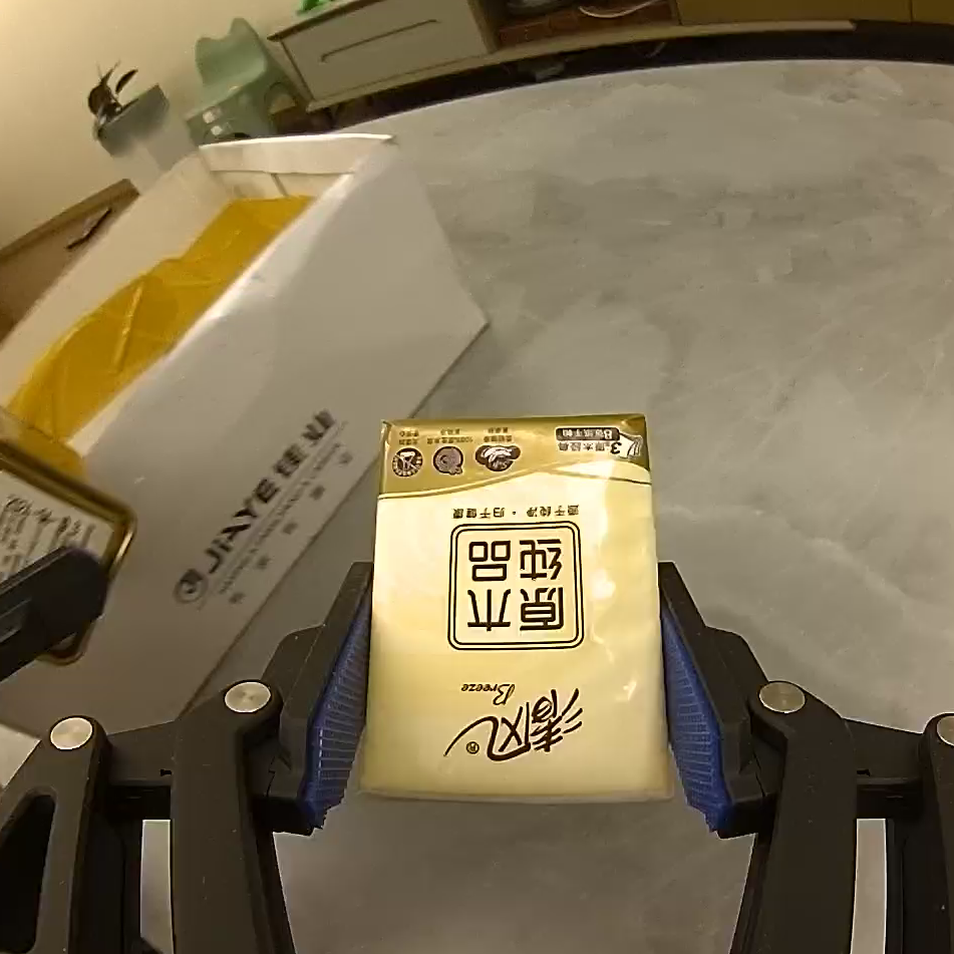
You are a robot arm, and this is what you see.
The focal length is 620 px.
### will need to grip the gold packet @ x=513, y=593, how wide is it
around 0.050 m

### Can you measure the gold tin @ x=0, y=494 to the gold packet @ x=513, y=593?
around 0.110 m

